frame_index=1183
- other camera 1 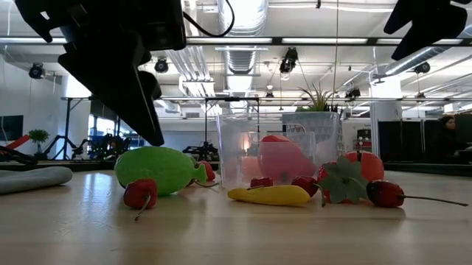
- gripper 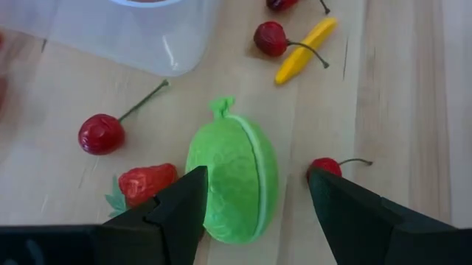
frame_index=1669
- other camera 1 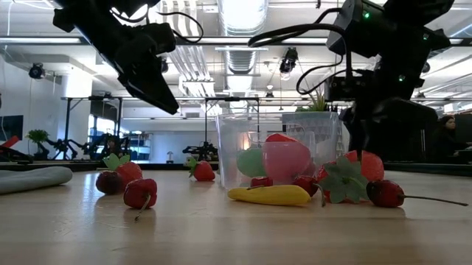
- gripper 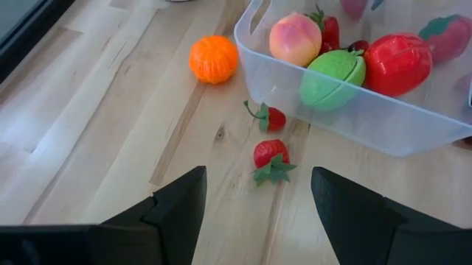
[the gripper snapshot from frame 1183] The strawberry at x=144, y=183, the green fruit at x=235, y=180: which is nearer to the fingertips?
the green fruit
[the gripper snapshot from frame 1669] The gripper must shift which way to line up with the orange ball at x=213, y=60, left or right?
left
